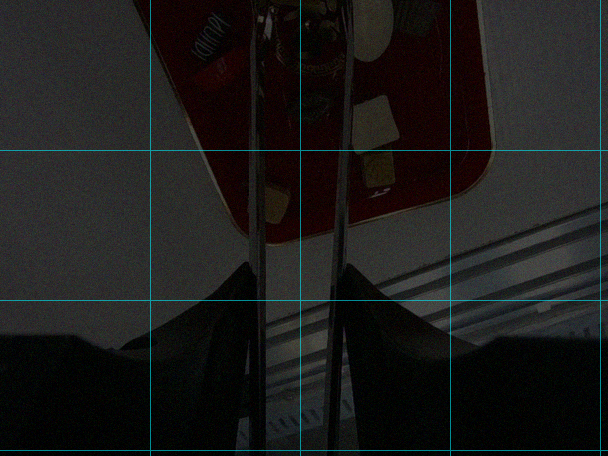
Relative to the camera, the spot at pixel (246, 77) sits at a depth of 21.8 centimeters.
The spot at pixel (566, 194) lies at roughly 24.9 centimeters from the camera.
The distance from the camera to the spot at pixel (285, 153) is 23.9 centimeters.
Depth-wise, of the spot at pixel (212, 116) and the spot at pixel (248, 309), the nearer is the spot at pixel (248, 309).
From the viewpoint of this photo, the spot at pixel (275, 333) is 31.0 centimeters away.
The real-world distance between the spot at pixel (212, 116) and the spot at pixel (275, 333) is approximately 17.9 centimeters.
